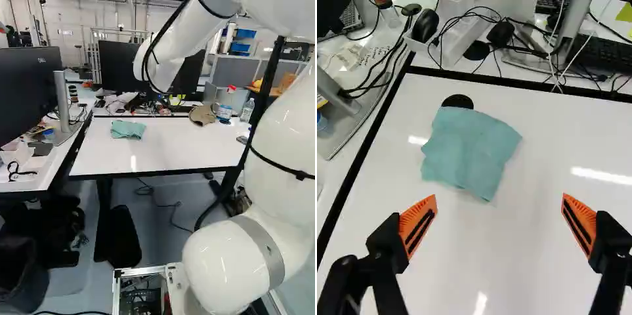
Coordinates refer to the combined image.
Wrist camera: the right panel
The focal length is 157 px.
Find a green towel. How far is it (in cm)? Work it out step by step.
Location: (470, 153)
Edge pixels: (431, 133), (504, 168)
Size in the image = sqrt((504 - 431)**2 + (168 - 133)**2) = 81 px
Real size ~ 19.6 cm
Depth = focal length * real size / size in the image = 157 * 19.6 / 81 = 38.0 cm
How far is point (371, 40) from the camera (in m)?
0.57
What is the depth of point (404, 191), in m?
0.35
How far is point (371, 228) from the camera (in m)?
0.32
